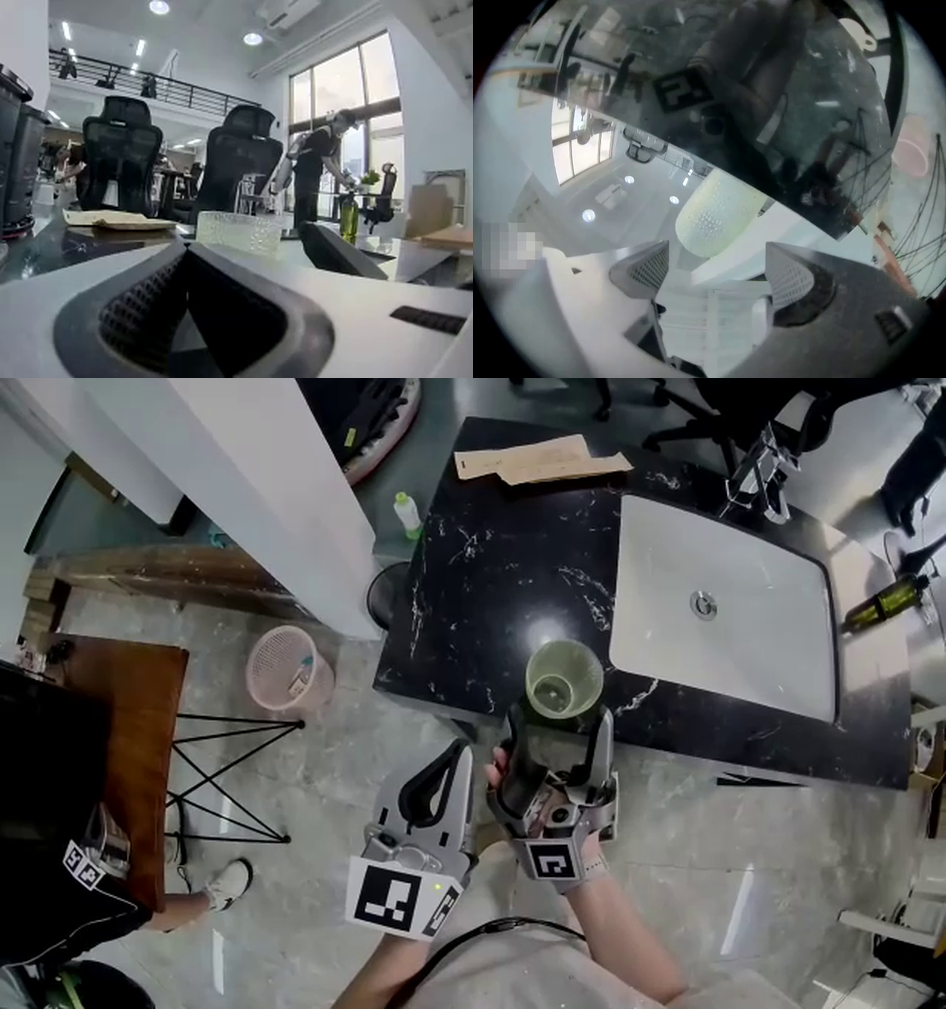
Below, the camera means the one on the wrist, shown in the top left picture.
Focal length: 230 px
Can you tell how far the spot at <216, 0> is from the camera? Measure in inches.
I'd say 179.6 inches.
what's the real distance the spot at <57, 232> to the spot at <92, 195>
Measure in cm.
The distance is about 109.4 centimetres.
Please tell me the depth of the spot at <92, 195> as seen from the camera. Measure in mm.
I'd estimate 1269 millimetres.
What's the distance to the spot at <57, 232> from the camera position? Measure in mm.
Maybe 335 millimetres.
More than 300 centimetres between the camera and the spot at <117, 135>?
no
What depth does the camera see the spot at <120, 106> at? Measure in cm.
117.2 centimetres, roughly.
